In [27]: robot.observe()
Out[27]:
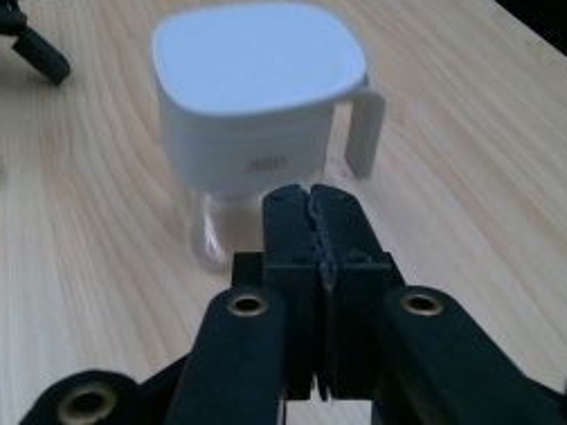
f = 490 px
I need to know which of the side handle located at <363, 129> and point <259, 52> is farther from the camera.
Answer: side handle located at <363, 129>
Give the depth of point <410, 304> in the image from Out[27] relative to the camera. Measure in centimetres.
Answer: 7
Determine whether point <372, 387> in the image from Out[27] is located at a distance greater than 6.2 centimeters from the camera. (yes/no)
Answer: yes
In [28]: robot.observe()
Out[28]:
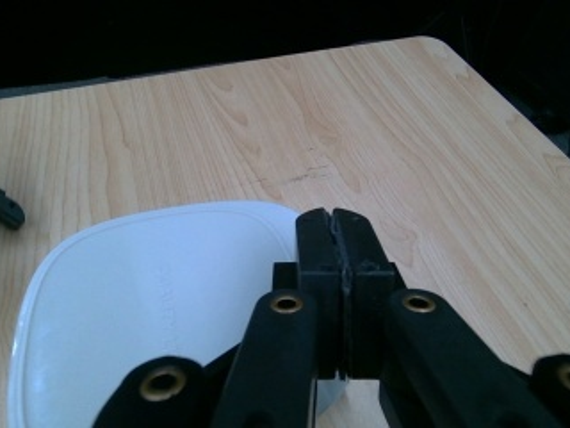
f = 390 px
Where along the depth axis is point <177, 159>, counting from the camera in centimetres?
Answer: 29
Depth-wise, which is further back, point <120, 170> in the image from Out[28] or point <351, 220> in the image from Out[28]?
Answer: point <120, 170> in the image from Out[28]
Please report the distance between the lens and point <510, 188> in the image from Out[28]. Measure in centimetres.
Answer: 29
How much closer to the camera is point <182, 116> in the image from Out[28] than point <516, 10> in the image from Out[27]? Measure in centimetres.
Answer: 122
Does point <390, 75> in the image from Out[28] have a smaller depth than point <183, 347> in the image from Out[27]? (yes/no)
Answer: no
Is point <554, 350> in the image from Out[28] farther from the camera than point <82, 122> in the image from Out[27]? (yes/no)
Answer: no
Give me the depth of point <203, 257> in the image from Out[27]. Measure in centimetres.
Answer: 27
